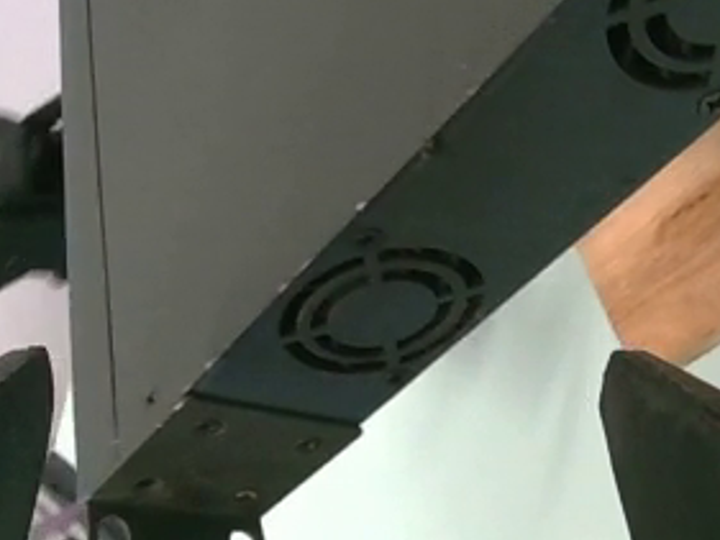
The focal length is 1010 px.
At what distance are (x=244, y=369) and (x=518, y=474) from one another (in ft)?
1.214

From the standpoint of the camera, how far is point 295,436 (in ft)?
0.675

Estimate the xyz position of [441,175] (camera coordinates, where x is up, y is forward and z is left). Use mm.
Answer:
(15, 153, -12)

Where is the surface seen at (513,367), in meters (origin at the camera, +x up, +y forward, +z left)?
(-0.052, 0.549, -0.083)

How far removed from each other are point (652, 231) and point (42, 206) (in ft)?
0.954

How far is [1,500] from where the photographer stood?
12.5cm

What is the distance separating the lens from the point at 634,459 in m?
0.137

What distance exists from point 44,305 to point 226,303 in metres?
0.914

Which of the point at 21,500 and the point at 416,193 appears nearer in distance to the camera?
the point at 21,500

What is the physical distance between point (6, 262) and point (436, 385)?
0.253 meters

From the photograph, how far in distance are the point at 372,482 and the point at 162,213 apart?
43.3 cm

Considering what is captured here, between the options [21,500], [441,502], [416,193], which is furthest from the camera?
[441,502]

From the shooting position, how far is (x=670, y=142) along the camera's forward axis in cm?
15.9

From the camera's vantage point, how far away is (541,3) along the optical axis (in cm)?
13.3

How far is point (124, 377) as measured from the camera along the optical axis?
206mm

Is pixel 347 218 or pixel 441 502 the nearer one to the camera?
pixel 347 218

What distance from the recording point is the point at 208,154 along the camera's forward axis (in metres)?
0.200

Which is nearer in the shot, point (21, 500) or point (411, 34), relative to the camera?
point (21, 500)

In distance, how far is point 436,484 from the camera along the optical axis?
1.883 ft

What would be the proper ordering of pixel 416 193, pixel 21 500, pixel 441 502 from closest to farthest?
pixel 21 500 → pixel 416 193 → pixel 441 502

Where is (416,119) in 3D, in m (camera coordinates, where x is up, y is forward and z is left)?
(0.023, 0.150, -0.008)

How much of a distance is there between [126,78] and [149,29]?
1.4cm

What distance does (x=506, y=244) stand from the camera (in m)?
0.171
